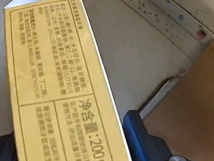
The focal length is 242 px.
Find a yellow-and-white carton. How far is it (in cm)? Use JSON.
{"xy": [67, 117], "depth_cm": 8.6}
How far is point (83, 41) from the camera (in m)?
0.103
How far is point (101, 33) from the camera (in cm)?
18.3
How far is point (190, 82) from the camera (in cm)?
15.5
